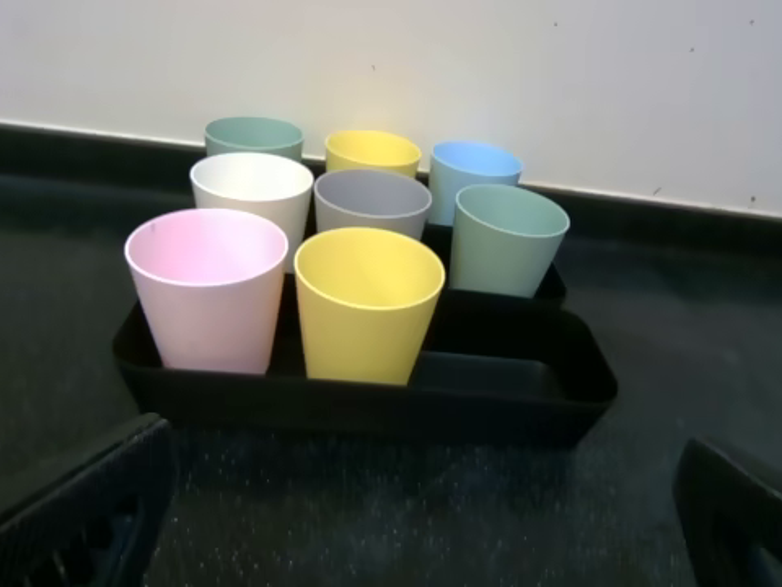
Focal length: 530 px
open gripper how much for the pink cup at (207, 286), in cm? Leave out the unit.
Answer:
7
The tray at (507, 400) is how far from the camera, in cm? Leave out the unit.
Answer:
27
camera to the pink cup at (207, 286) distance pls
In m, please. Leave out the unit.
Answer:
0.23
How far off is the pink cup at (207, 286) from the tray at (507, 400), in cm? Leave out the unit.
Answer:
15
